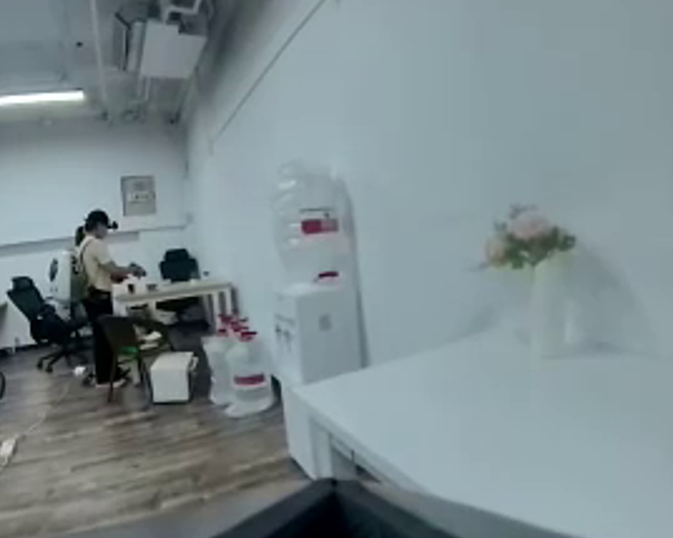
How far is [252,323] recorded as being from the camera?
296.3 cm

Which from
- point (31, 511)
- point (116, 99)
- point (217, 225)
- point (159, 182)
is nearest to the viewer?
point (31, 511)

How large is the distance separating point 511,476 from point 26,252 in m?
5.604

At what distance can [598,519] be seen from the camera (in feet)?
0.851

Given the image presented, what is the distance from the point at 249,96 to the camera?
8.307 feet

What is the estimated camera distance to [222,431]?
80.56 inches

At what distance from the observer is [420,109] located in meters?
1.132

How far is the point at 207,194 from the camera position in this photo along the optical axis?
13.007 ft

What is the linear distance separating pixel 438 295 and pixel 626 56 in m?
0.808

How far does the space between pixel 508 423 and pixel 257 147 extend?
2.385 meters

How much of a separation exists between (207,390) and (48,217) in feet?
11.505

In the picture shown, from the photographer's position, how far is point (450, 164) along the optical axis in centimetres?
105.6

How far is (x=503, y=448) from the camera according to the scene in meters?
0.409

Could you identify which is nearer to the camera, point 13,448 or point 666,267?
point 666,267

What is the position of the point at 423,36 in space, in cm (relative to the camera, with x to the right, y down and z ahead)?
(26.6, -73.7, 108.0)

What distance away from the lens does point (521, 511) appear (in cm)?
29.6

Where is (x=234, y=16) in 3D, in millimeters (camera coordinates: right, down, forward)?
(-833, -2057, 2744)

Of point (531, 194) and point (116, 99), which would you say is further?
point (116, 99)

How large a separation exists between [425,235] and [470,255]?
19.7 cm

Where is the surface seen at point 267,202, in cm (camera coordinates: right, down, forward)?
(-44.3, -42.9, 239.8)

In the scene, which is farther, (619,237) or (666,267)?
(619,237)

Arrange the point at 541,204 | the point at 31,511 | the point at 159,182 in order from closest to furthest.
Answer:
the point at 541,204
the point at 31,511
the point at 159,182

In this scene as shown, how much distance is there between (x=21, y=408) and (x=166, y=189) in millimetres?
3393
